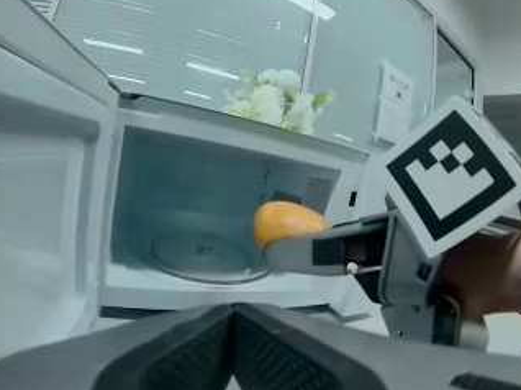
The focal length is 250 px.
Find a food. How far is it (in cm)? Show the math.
Location: (289, 222)
Opposite edges: (255, 227), (313, 211)
Size in the image = √((313 - 255)² + (227 - 211)²) = 60 px
Real size ≈ 5.8 cm
Depth = focal length · real size / size in the image = 250 · 5.8 / 60 = 24.2 cm
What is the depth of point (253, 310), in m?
0.097
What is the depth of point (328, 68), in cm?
108.0
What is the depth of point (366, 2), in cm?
110.7
